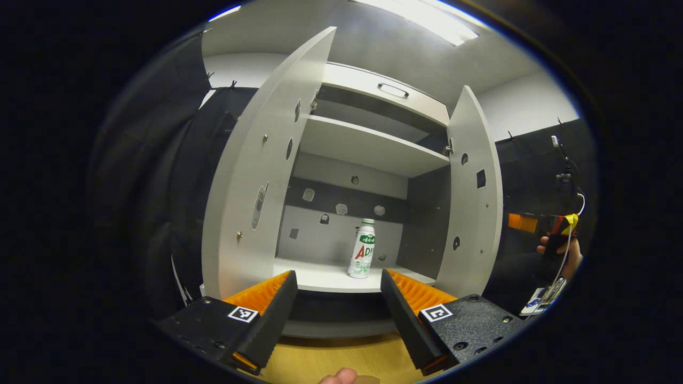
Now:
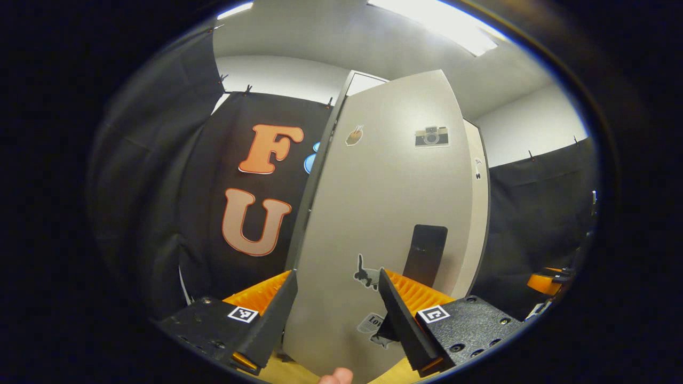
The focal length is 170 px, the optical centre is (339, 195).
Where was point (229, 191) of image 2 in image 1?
hidden
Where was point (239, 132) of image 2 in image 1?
[224, 125]
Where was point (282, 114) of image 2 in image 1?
hidden
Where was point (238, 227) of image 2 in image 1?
hidden
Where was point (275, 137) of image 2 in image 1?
hidden
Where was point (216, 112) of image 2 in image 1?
[203, 107]
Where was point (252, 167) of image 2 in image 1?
hidden
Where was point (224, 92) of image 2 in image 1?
[210, 88]
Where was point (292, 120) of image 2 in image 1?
hidden
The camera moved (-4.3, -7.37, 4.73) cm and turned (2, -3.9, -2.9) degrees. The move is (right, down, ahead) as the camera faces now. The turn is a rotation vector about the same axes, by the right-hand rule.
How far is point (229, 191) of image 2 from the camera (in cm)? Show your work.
Match in image 1: hidden, so can't triangulate
Depth by eye ≈ 65.7 cm
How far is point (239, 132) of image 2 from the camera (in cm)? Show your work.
Match in image 1: (224, 125)
Lens distortion: too large to triangulate
Depth by eye ≈ 70.4 cm
